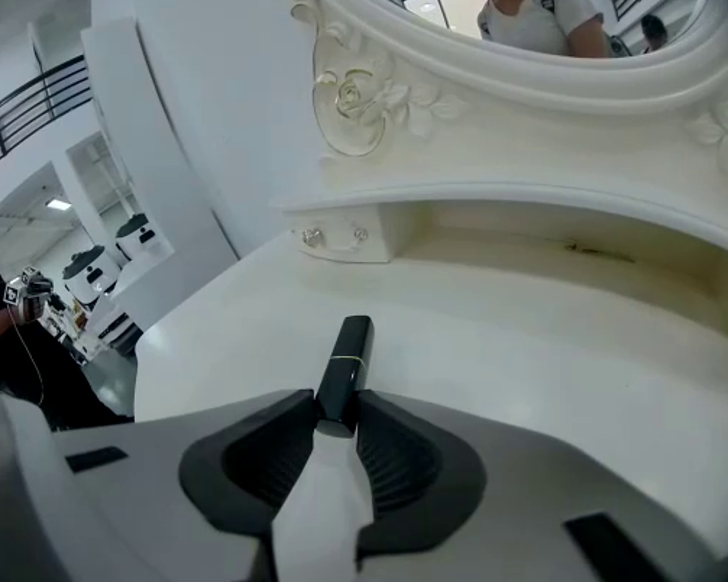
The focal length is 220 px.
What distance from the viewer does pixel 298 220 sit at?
0.262 metres

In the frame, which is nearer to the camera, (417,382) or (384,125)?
(417,382)

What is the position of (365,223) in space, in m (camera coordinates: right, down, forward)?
(0.002, -0.070, 0.222)

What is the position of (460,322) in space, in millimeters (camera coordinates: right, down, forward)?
(76, 24, 165)

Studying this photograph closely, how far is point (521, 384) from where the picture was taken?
116mm

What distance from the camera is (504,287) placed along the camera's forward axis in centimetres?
18.1

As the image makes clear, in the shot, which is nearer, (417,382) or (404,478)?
(404,478)

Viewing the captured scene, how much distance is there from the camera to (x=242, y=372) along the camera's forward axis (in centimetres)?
17.0

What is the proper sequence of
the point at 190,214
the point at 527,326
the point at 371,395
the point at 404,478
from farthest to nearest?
the point at 190,214, the point at 527,326, the point at 371,395, the point at 404,478

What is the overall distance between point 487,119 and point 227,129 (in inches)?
24.59

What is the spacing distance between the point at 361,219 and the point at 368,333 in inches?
5.11

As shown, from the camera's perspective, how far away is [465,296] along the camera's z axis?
0.606 feet

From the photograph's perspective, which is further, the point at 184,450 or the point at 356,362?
the point at 356,362

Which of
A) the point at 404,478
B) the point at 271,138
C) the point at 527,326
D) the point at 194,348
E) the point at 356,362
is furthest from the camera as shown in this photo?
the point at 271,138

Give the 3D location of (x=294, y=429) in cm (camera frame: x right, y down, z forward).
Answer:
(-2.9, 6.0, 8.2)

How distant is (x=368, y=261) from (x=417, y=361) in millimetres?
138

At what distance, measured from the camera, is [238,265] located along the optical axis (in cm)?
36.4

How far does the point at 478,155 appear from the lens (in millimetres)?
207

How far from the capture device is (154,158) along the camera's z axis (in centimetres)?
58.0

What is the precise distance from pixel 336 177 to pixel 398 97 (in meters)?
0.154

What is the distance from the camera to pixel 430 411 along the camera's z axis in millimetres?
79

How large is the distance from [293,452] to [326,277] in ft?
0.655

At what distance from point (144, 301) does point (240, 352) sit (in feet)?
3.181
